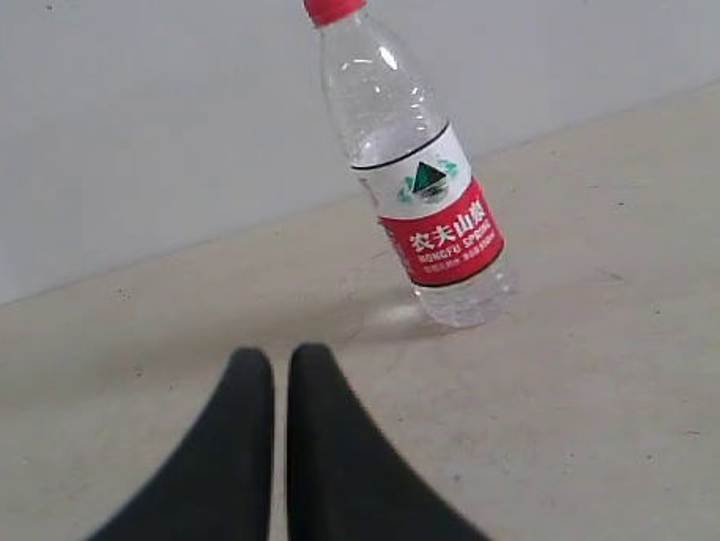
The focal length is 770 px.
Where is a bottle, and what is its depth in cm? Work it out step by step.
Pixel: (389, 122)
Edge pixels: (354, 173), (452, 129)
Size in pixels = sqrt((452 - 354)^2 + (173 - 129)^2) = 107 px
True size ≈ 6.2 cm
Depth = focal length * true size / size in pixels = 770 * 6.2 / 107 = 44.6 cm
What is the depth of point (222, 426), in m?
0.090
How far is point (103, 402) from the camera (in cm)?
63.2
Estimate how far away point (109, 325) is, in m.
0.758
